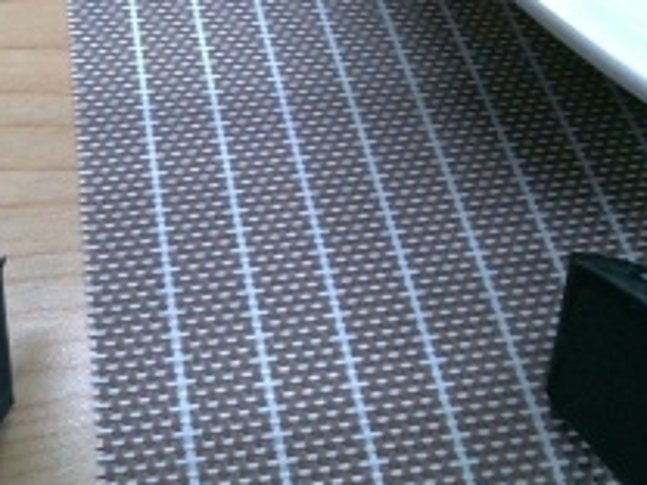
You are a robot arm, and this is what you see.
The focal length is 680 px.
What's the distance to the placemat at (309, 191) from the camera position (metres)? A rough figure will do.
Close to 0.12 metres.
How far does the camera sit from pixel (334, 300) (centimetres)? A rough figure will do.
Roughly 11 centimetres.
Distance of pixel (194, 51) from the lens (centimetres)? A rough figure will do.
It's about 13 centimetres away.
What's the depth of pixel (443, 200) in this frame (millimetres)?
Around 122 millimetres.
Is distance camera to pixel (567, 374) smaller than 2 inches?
no
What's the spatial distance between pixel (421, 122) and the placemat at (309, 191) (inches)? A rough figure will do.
Around 1 inch.
